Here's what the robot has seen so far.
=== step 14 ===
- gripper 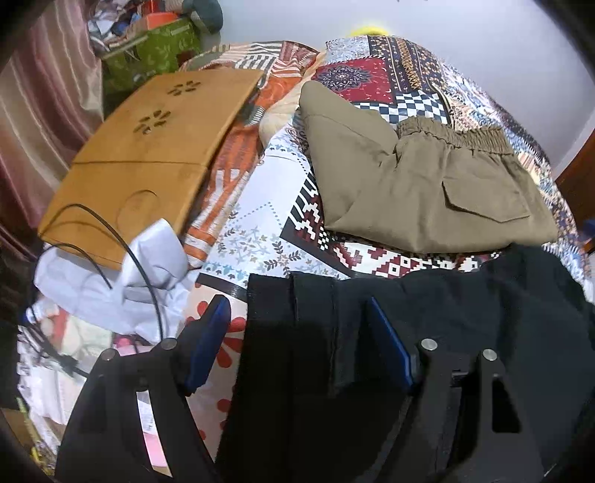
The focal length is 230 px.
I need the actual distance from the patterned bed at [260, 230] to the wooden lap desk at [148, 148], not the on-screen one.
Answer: 28.7 cm
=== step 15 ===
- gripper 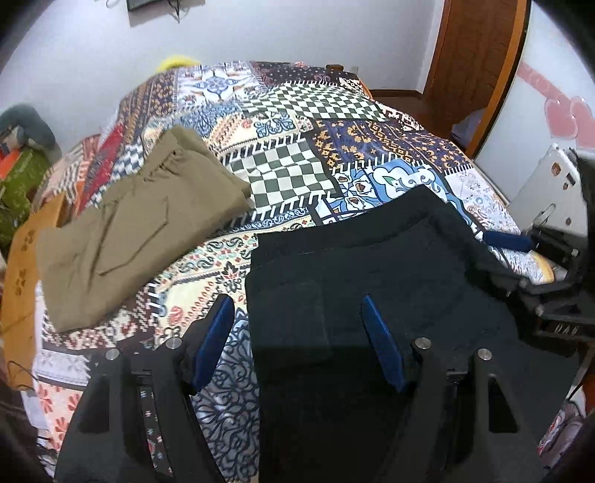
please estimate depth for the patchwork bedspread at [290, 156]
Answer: 26.6 cm
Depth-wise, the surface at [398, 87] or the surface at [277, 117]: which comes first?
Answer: the surface at [277, 117]
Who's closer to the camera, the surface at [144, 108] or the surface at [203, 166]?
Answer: the surface at [203, 166]
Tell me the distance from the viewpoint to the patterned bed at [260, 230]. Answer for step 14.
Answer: 14.8 cm
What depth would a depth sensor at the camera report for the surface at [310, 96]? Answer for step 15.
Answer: 38.7 cm
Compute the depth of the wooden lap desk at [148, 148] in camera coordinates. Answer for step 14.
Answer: 28.2 cm
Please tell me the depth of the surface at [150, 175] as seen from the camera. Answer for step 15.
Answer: 22.8 cm
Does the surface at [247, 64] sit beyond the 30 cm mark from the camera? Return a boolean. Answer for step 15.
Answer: true
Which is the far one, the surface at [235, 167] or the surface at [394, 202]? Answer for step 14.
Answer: the surface at [235, 167]
